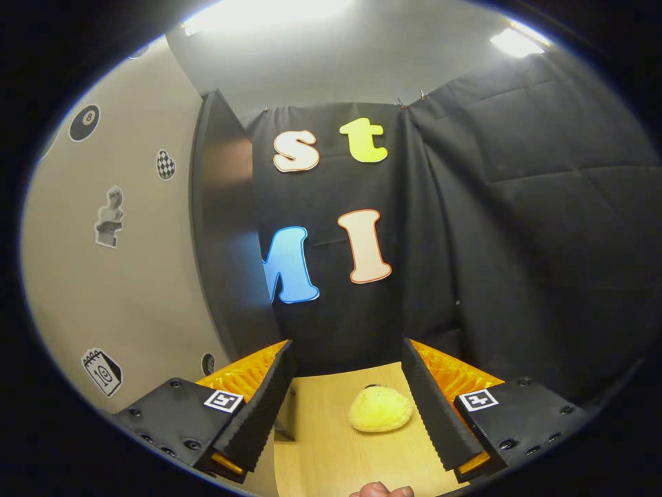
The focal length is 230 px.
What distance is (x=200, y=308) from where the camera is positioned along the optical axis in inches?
10.19

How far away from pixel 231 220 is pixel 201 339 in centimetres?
26.3

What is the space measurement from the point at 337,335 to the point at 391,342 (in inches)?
8.92

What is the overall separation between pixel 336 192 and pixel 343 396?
829 mm

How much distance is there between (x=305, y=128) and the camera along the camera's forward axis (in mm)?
817

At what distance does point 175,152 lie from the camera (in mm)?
220

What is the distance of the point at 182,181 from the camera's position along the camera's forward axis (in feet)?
0.811

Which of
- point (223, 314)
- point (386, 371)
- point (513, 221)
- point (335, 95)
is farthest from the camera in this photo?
point (335, 95)

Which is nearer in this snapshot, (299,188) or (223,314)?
(223,314)

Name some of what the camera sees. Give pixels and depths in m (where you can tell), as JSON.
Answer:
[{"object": "wooden worktop", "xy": [318, 455]}, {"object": "open cabinet door", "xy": [219, 220], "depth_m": 0.347}]

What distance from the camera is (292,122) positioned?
0.811 metres

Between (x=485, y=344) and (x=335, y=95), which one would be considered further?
(x=335, y=95)

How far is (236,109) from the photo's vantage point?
0.783 metres

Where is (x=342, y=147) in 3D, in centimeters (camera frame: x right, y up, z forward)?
(4.0, 47.8, 82.9)

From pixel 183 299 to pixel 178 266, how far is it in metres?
0.046

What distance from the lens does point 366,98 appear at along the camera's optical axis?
2.826 ft

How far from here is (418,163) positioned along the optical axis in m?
0.793

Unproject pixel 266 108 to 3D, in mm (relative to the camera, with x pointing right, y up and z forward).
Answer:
(-318, 746, 806)
